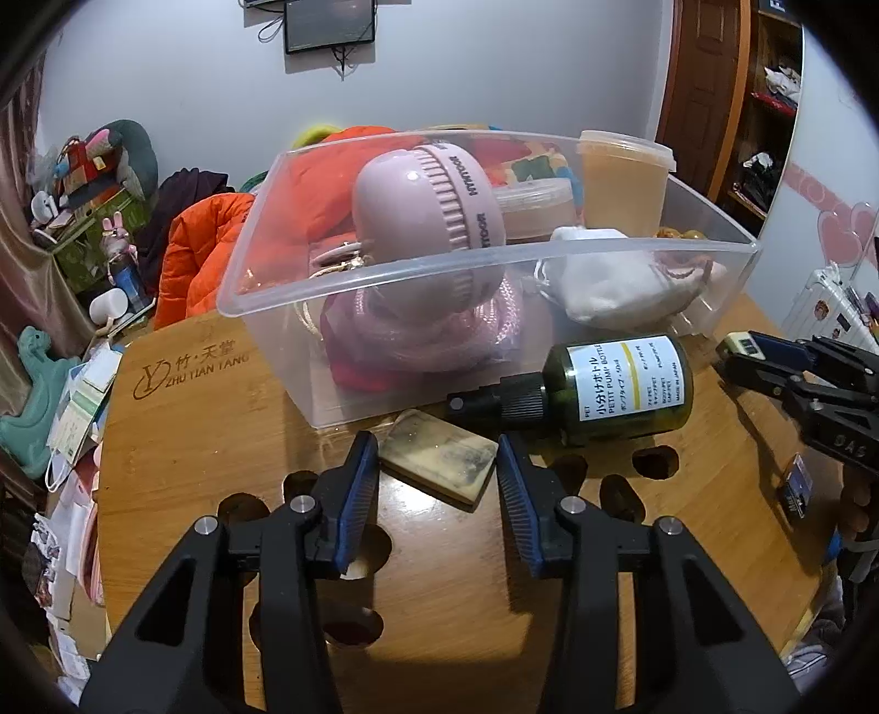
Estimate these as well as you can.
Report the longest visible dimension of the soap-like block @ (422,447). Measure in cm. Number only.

4

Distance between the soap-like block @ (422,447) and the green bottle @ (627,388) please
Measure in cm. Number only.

8

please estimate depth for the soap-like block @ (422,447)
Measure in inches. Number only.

5

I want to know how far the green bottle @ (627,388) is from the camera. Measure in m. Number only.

0.10

